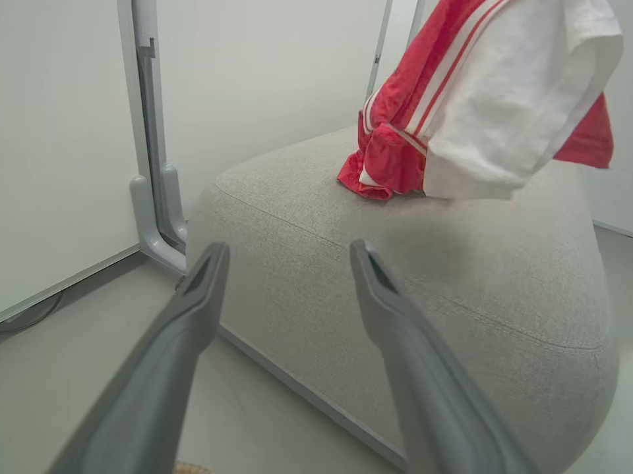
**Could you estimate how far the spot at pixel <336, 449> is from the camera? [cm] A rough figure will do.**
50 cm.

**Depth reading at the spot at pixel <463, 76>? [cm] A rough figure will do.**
21 cm.

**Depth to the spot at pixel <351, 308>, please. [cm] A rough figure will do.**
36 cm.

